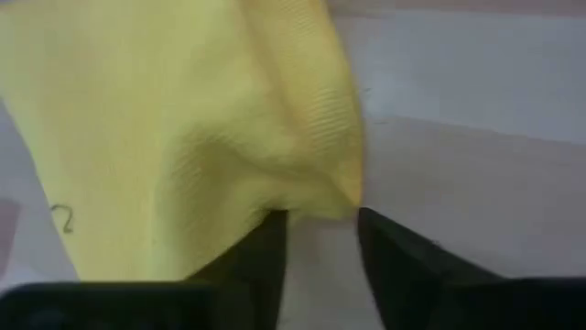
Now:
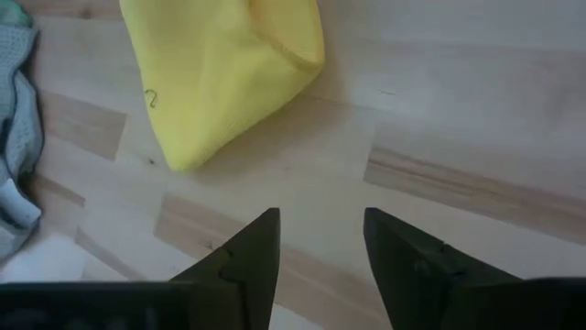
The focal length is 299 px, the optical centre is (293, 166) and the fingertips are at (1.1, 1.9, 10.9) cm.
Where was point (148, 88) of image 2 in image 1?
[57, 203]
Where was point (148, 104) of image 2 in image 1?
[60, 227]
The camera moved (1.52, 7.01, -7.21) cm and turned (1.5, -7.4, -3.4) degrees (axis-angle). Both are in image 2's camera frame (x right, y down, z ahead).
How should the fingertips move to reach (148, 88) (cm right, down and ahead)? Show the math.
Same point in image 1: (57, 203)
Lens distortion: small
Corrected for the turn = (57, 203) rotated by (-1.5, 7.4, 3.4) degrees = (112, 196)
Disparity in y = 196 - 88 = 108 px
Pixels from centre = 196 - 166 = 30 px
Depth = (focal length * move down - pixels from centre * move ahead) / disparity = (299 * 7.01 - 30 * (-7.21)) / 108 = (2095.99 - (-216.3)) / 108 = 2312.29 / 108 = 21.4 cm
Right of the camera = (x - centre x) * depth / focal length = (148 - 293) * 21.4 / 299 = -10.4 cm
Down from the camera = (y - centre y) * depth / focal length = (88 - 166) * 21.4 / 299 = -5.6 cm
Offset = (right, down, depth) - fingertips = (-10.4, -5.6, 21.4) - (1.1, 1.9, 10.9) = (-11.5, -7.5, 10.5) cm
Between the fingers? no
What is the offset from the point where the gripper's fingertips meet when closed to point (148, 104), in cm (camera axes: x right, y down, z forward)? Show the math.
Same point in image 1: (60, 227)
Lens distortion: small
Corrected for the turn = (60, 227) rotated by (-1.5, 7.4, 3.4) degrees = (113, 218)
Disparity in y = 218 - 104 = 114 px
Pixels from centre = 218 - 166 = 52 px
Depth = (focal length * move down - pixels from centre * move ahead) / disparity = (299 * 7.01 - 52 * (-7.21)) / 114 = (2095.99 - (-374.92)) / 114 = 2470.91 / 114 = 21.7 cm
Right of the camera = (x - centre x) * depth / focal length = (148 - 293) * 21.7 / 299 = -10.5 cm
Down from the camera = (y - centre y) * depth / focal length = (104 - 166) * 21.7 / 299 = -4.5 cm
Offset = (right, down, depth) - fingertips = (-10.5, -4.5, 21.7) - (1.1, 1.9, 10.9) = (-11.6, -6.4, 10.8) cm
Between the fingers? no
